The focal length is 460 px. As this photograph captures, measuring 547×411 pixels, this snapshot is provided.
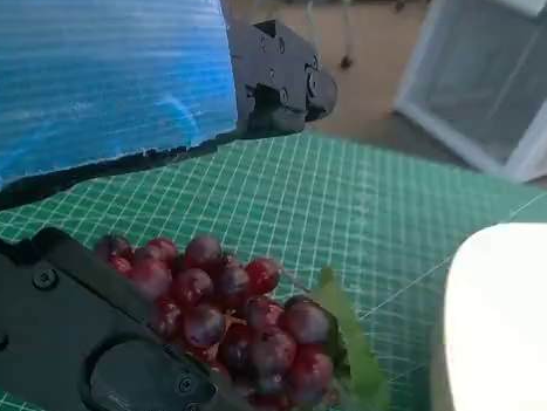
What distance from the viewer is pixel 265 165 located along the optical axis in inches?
14.31

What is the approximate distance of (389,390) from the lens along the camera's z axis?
22.9 centimetres

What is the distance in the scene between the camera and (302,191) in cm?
34.7

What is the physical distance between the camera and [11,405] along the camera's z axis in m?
0.19

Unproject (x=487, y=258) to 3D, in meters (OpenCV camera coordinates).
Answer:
(0.114, 0.028, 0.249)

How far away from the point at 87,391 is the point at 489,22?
1.77 m

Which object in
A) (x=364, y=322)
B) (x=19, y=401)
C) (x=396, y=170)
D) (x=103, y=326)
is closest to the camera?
(x=103, y=326)

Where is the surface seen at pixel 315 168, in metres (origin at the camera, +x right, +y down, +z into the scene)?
(0.033, -0.030, 0.375)

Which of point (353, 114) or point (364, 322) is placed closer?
point (364, 322)

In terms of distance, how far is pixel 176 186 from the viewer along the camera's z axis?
323mm

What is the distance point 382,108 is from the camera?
2023mm

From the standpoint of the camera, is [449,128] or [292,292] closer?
[292,292]

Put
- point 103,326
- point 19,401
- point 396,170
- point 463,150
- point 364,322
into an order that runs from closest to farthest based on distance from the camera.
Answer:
point 103,326
point 19,401
point 364,322
point 396,170
point 463,150

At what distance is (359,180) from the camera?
37.2 cm

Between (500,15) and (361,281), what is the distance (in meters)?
1.55

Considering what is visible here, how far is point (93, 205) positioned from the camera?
0.955ft

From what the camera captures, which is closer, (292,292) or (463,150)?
(292,292)

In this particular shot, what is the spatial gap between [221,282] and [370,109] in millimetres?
1891

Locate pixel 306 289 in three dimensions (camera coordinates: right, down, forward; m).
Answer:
(0.019, 0.049, 0.265)

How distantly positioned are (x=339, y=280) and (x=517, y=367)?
0.11 m

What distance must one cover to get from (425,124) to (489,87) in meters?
0.29

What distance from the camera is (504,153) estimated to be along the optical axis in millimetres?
1646

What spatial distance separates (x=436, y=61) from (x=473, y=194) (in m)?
1.54
